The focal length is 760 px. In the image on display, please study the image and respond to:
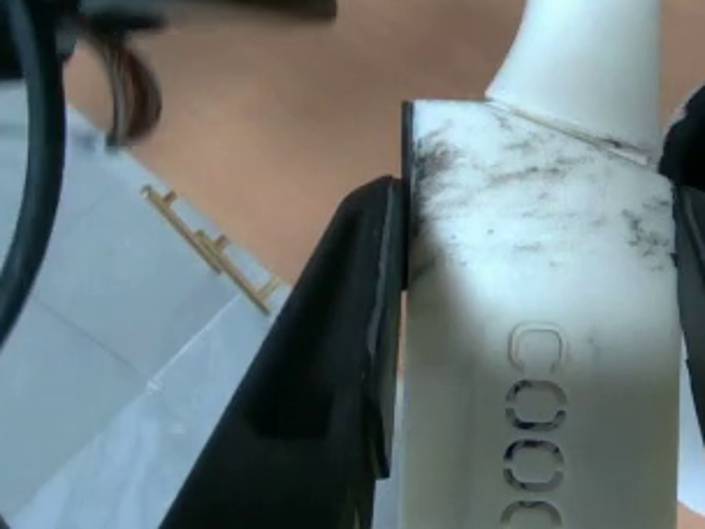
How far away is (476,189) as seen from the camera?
125mm

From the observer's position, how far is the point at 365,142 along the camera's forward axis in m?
0.59

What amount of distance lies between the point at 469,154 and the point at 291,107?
52.6cm

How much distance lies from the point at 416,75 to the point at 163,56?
25.0cm

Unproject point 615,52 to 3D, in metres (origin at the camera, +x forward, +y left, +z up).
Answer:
(0.126, -0.046, 0.037)

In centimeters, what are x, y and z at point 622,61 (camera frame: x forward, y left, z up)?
(12.5, -4.7, 3.6)

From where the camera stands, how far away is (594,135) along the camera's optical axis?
12.4 cm

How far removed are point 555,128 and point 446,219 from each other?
2.5 centimetres

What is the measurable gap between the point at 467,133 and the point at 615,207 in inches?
1.11

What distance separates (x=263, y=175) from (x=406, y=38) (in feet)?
0.57

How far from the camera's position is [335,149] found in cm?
59.6

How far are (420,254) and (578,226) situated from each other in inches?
1.04

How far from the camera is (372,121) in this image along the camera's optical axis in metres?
0.60

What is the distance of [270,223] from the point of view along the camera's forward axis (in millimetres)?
576

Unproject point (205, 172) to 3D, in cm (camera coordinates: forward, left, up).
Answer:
(62.5, 11.3, 7.3)

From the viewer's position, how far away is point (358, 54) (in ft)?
2.13

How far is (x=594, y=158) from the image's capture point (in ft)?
0.40

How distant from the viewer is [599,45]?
126mm
